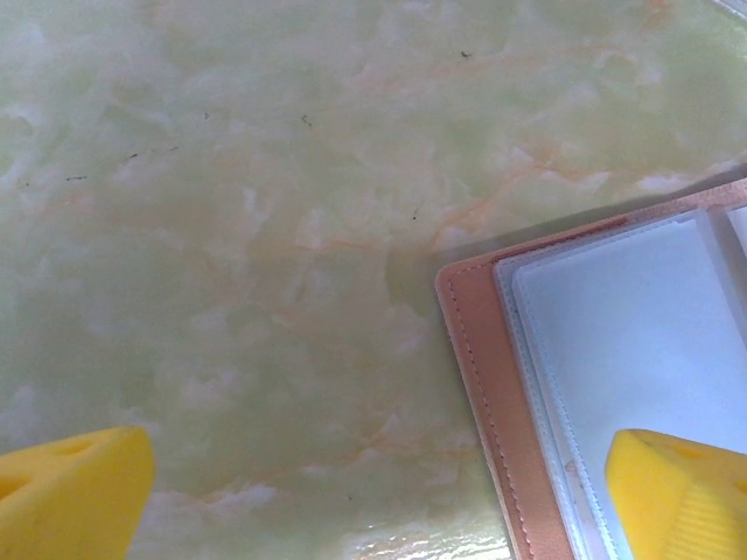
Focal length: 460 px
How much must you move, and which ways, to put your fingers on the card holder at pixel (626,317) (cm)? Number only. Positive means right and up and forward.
6.7, 0.3, 3.5

